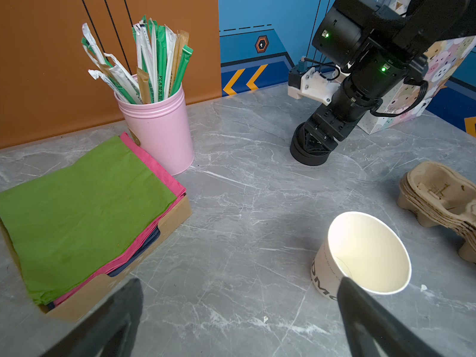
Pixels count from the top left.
[request] Can you tell if the white paper cup at [362, 252] is to the right of your hand? (Y/N)
[reply] Y
[request] Which horizontal direction does the cardboard tray at [76, 306] take toward the white paper cup at [362, 252] in this image, right or left?
[reply] right
[request] is the cardboard tray at [76, 306] down or up from the white paper cup at [362, 252] in the frame
[reply] down
